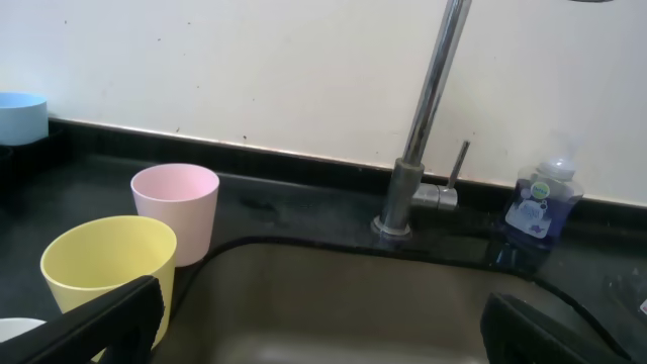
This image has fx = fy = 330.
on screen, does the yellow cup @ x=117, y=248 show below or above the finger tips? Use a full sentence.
In the 2D image, the yellow cup @ x=117, y=248 is above the finger tips.
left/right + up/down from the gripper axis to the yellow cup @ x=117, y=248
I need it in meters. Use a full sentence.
To line the gripper up with the yellow cup @ x=117, y=248 in its own frame, it should move 0.157 m to the left and 0.083 m down.
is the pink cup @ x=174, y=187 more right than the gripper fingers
No
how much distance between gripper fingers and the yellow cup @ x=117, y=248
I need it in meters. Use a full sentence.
The yellow cup @ x=117, y=248 sits 0.216 m from the gripper's fingertips.
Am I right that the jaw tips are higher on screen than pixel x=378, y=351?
Yes.
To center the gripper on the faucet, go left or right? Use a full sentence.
With respect to the fingers, the faucet is located on the right.
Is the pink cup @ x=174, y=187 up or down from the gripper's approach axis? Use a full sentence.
To aim directly at the pink cup @ x=174, y=187, the end effector must shift, in its own frame, down.
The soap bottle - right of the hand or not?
Yes
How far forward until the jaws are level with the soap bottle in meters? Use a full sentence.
The approach depth from the fingertips to the soap bottle is about 0.308 m.
